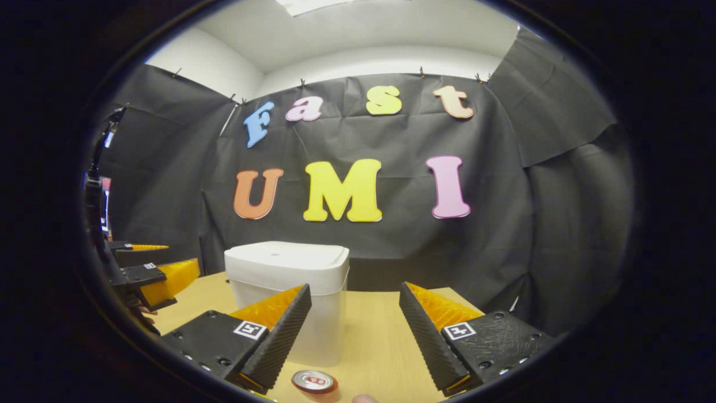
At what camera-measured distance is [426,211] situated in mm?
689

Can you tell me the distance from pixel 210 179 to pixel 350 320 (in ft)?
3.88

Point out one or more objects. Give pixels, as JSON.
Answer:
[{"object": "can", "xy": [315, 382]}]

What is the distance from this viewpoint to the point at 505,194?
0.61 meters

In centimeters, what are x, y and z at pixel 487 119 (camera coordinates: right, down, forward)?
(63.0, -45.9, 64.3)

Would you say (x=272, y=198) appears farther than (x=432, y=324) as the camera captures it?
Yes

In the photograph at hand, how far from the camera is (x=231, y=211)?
33.48 inches

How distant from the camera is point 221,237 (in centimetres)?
82.8

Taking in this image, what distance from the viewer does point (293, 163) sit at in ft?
2.82

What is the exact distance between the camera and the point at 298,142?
2.885 feet

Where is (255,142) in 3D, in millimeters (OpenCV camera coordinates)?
(-622, -409, 934)

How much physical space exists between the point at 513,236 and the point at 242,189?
4.492 ft

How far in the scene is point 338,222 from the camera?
0.76 meters

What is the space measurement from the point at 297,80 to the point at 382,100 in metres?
0.96

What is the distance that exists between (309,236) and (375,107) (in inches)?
31.06

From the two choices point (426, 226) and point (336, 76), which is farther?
point (336, 76)

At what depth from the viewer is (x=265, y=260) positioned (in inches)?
8.81

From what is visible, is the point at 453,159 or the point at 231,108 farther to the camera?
the point at 231,108
